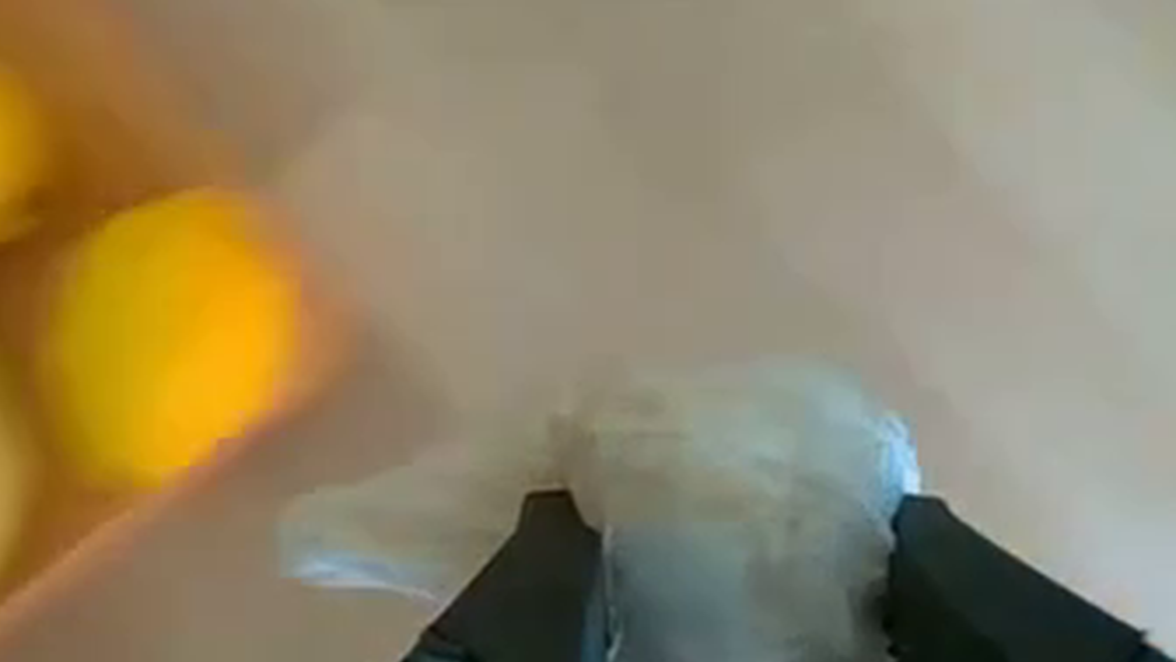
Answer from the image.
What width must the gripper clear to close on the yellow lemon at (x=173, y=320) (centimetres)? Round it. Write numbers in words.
Seven centimetres.
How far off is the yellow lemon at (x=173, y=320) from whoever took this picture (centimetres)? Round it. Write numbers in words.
Twenty-five centimetres.
